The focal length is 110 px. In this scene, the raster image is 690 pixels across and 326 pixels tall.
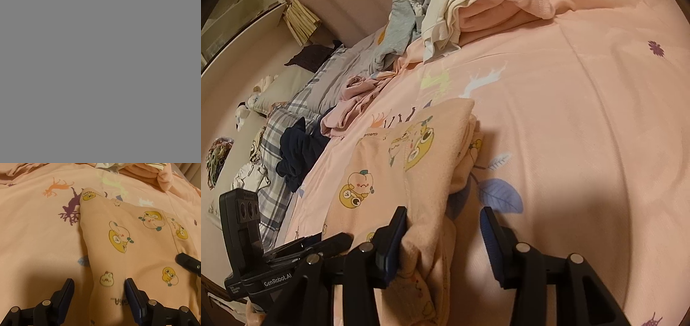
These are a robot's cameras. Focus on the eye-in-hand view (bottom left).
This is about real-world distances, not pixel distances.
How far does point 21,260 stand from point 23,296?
1.82 inches

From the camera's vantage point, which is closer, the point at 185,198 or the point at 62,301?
the point at 62,301

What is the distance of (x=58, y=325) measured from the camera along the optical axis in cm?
6.0

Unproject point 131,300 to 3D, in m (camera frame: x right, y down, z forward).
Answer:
(0.026, 0.047, 0.086)

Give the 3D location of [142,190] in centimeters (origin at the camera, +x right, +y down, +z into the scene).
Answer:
(12.6, -16.6, 30.8)

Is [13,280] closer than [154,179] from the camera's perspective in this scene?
Yes

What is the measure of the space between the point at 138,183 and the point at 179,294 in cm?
34.3

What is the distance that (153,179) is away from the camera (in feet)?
1.161

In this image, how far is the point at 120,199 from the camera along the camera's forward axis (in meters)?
0.245

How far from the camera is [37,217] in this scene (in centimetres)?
16.3

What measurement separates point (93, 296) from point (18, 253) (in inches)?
4.37

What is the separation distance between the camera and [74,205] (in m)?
0.199

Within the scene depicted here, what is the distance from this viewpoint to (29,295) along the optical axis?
0.102m

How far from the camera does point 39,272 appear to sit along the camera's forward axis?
0.120 meters

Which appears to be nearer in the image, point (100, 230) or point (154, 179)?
point (100, 230)

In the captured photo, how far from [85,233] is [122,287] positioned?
0.234 ft

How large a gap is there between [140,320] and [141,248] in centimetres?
9.7

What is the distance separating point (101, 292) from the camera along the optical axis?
92mm

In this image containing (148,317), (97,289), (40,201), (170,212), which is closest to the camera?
(148,317)

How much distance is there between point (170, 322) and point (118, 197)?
25.3 centimetres

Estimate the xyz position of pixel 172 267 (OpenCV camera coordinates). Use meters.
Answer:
(0.097, 0.030, 0.131)

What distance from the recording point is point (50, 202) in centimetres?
18.9

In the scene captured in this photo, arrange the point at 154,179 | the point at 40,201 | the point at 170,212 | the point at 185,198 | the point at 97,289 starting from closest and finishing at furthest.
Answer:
the point at 97,289 < the point at 40,201 < the point at 170,212 < the point at 154,179 < the point at 185,198
